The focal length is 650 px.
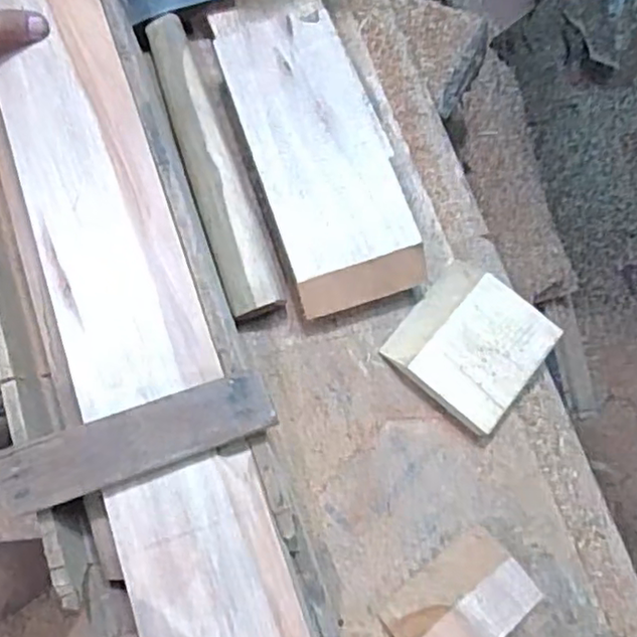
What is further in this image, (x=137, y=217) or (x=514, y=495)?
(x=514, y=495)

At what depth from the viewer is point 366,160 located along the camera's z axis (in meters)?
0.542

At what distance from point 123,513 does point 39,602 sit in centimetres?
80.6

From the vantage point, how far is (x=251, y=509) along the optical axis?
17.03 inches

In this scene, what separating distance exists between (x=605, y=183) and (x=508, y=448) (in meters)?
1.199

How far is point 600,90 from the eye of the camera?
159.0 cm

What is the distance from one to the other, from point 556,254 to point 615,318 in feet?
1.600

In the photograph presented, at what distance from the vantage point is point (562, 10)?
1.595 metres

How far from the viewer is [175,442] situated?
1.407 feet

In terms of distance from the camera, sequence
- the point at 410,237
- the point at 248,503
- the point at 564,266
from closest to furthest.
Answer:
the point at 248,503 < the point at 410,237 < the point at 564,266

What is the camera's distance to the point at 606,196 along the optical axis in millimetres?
1552

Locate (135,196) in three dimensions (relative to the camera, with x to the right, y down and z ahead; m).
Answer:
(-0.139, -0.092, 0.481)

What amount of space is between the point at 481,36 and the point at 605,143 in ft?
2.980

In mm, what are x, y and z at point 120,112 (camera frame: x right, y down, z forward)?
(-154, -161, 492)

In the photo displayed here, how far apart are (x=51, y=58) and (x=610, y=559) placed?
0.603 m

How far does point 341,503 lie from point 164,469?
0.526 feet

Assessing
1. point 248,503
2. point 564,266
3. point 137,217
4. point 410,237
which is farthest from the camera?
point 564,266

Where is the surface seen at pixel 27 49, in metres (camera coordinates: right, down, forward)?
(-0.235, -0.217, 0.503)

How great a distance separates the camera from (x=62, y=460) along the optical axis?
1.401ft

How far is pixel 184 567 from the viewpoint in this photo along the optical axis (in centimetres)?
43.0

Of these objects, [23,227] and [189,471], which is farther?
[23,227]

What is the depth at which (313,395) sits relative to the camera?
0.547 m

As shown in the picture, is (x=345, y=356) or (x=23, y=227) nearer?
(x=23, y=227)
